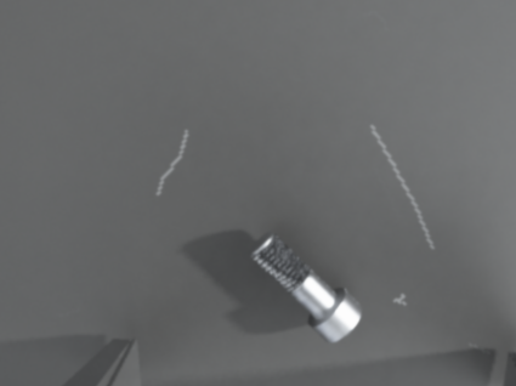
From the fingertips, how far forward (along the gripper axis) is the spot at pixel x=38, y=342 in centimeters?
0.5 cm.
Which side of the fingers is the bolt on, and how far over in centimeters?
Left 0.3 cm.
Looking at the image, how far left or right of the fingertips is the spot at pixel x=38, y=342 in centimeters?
Left 7.6 cm.
